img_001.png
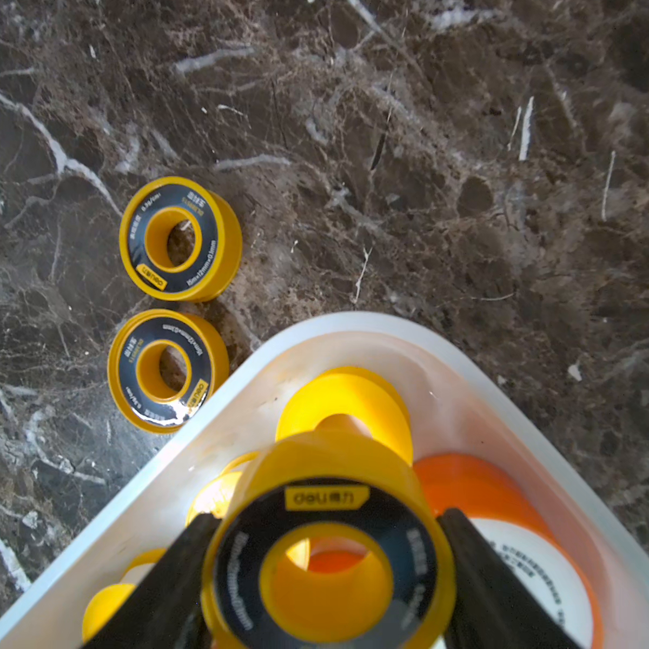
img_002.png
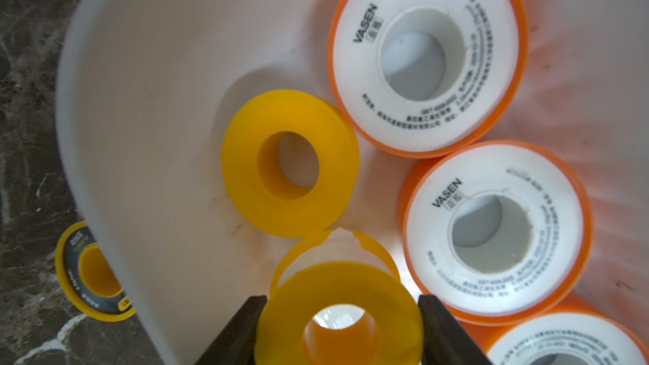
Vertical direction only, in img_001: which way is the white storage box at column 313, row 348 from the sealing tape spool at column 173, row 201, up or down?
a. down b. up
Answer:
a
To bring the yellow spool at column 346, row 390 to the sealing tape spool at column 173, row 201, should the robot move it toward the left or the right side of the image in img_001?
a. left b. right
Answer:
a
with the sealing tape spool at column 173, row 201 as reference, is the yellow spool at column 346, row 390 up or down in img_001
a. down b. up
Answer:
a
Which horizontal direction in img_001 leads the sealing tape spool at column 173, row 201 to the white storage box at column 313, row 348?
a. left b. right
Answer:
b
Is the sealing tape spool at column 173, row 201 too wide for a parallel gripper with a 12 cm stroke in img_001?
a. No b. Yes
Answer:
a
